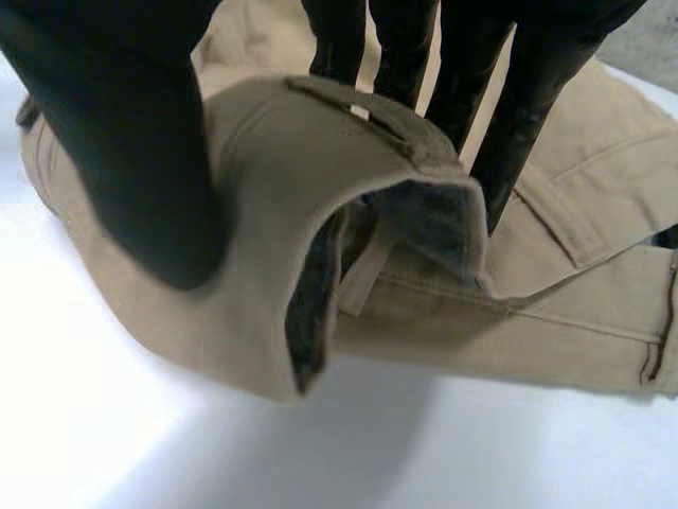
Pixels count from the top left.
true distance the surface at [495, 479] to the surface at [326, 460]:
6.9 centimetres.
the surface at [433, 475] camera range:
16.4 centimetres.
the surface at [640, 59] camera distance:
59.6 centimetres.
camera proximity the surface at [495, 479] vs the surface at [641, 57]:
The surface at [495, 479].
the surface at [326, 460] range from camera:
16.1 centimetres.
front-most of the surface at [671, 373], the surface at [434, 440]:
The surface at [434, 440].
3D distance between the surface at [434, 440] and the surface at [641, 57]:
68.1 centimetres.
